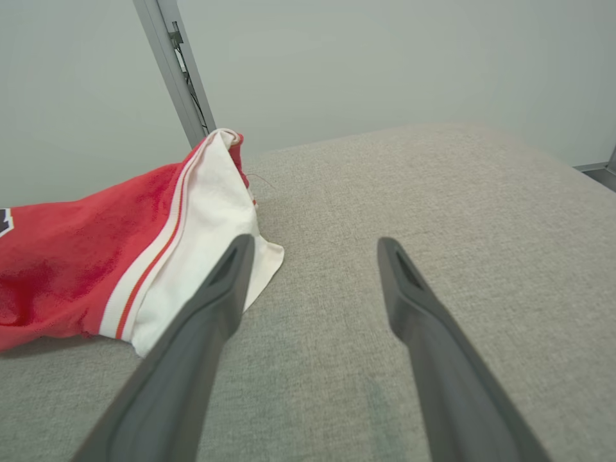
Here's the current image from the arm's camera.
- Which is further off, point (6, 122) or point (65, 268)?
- point (6, 122)
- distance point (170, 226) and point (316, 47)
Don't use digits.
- fifty-one centimetres
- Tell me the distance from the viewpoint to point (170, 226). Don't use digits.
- twenty centimetres
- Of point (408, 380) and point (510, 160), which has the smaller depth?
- point (408, 380)
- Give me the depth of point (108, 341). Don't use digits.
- nineteen centimetres
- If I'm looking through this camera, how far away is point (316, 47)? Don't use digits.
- fifty-seven centimetres
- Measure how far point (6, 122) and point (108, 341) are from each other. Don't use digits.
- sixty-eight centimetres
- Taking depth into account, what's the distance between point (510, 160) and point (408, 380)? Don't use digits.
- twenty-five centimetres
